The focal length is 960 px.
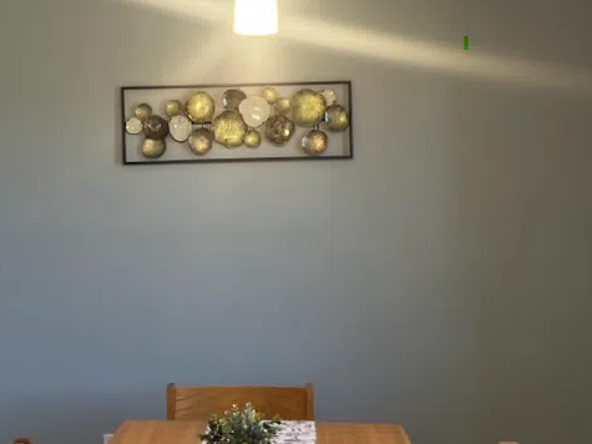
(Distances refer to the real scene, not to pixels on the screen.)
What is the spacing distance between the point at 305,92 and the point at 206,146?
0.44 meters

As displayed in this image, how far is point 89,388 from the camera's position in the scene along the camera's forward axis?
147 inches

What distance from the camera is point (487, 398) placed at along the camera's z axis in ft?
12.6

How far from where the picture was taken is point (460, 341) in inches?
151

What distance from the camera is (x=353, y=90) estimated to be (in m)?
3.78

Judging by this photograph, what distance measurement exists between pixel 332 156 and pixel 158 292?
2.84 feet

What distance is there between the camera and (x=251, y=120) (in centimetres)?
373

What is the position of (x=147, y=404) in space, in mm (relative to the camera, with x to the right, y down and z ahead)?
(-586, 721, 3747)

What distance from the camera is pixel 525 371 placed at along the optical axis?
12.7 feet

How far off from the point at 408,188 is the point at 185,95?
949 mm

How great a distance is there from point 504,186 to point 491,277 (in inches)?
14.2

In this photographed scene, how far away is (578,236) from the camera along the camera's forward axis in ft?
12.6

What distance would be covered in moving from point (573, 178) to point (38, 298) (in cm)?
216

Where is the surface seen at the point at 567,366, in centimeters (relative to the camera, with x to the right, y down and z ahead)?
(107, 57, 387)

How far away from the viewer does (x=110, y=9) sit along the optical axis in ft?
12.1

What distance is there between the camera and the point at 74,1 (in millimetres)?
3688

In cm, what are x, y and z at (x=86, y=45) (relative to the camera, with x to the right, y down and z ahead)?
(-82, -69, 369)

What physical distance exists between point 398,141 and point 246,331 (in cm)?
96
